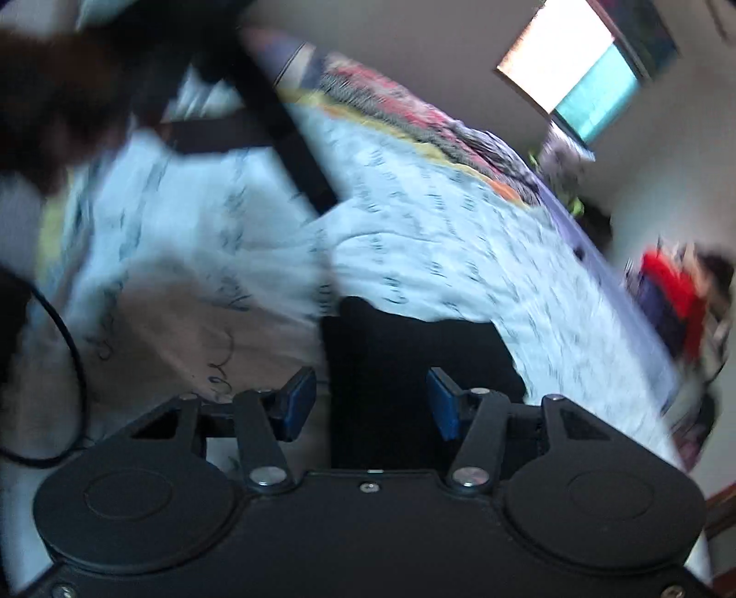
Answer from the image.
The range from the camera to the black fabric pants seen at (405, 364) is 0.205m.
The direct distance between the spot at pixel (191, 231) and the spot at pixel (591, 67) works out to 2.715m.
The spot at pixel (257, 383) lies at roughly 0.157m from the camera.
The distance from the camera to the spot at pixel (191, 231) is 0.192m.
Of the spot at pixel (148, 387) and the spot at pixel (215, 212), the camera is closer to the spot at pixel (148, 387).
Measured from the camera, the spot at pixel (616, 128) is 1.894m away.
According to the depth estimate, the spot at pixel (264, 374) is 0.162m from the camera.
